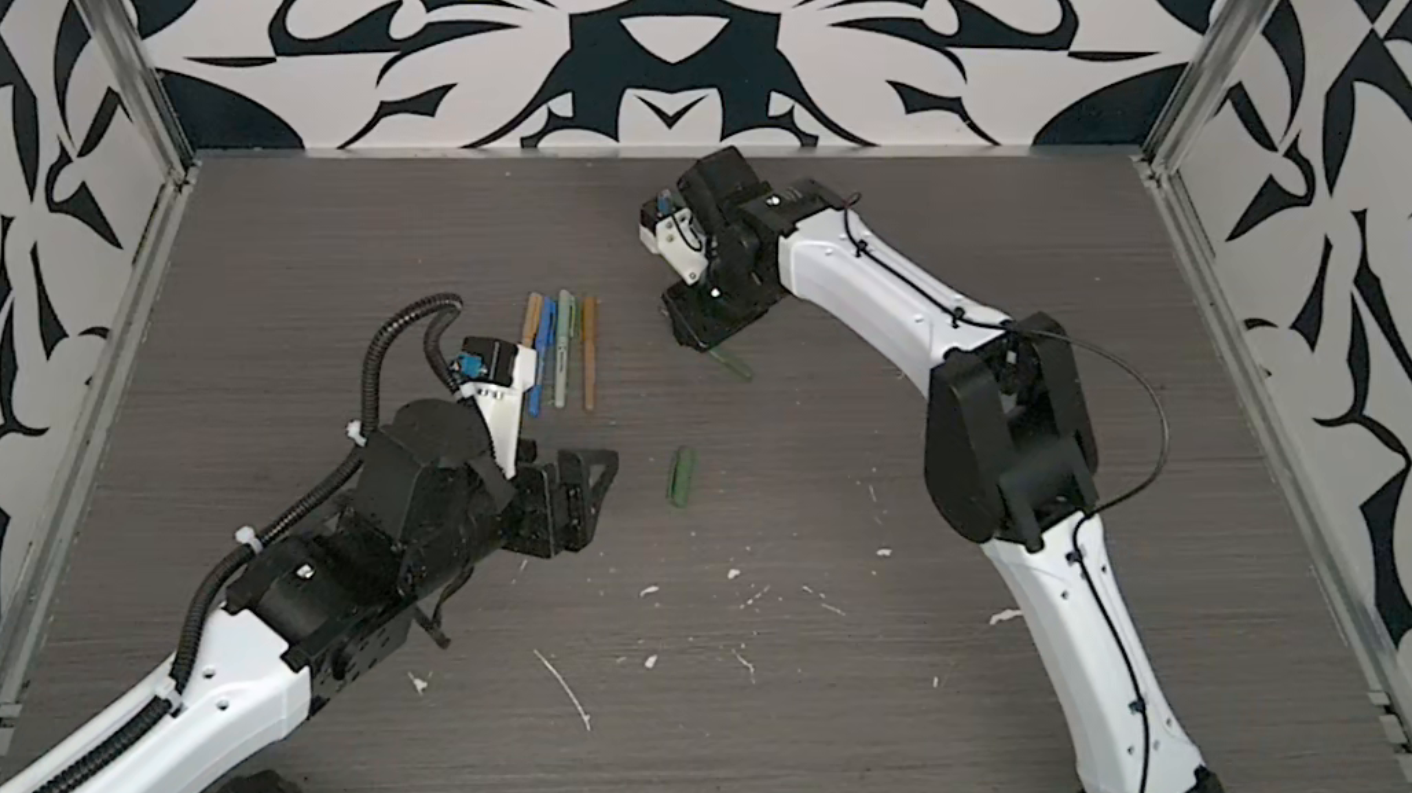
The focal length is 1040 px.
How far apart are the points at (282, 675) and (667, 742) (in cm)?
40.1
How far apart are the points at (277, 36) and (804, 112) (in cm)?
62.0
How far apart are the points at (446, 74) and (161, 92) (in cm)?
33.7
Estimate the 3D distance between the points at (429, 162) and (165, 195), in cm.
33.5
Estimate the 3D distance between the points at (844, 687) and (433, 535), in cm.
42.8
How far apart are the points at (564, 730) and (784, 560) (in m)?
0.24
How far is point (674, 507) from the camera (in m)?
0.95
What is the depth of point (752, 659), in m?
0.87
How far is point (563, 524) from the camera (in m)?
0.71
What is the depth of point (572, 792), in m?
0.80
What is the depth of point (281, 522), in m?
0.61
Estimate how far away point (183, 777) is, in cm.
49.6
